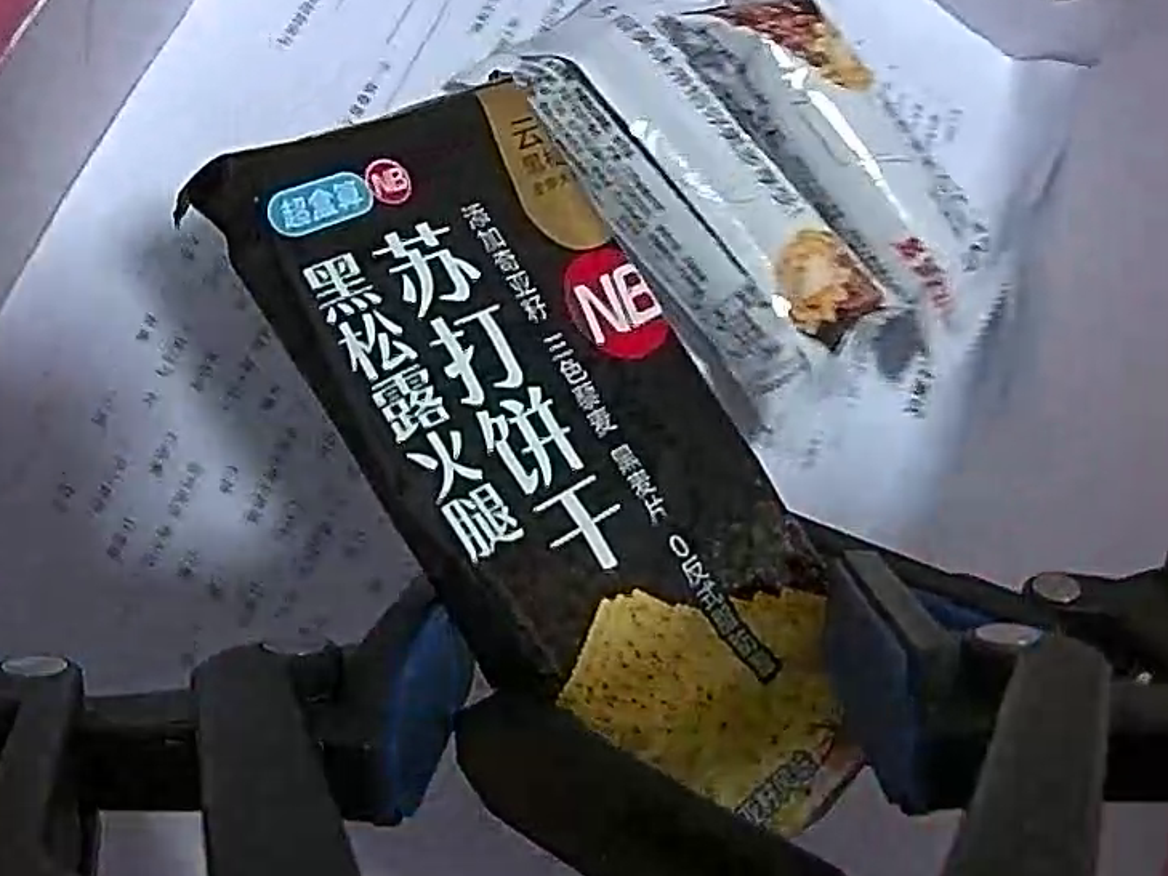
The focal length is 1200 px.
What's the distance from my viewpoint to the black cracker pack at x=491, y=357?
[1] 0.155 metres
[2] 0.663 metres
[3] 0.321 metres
1
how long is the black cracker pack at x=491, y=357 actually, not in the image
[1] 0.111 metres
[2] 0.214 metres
1
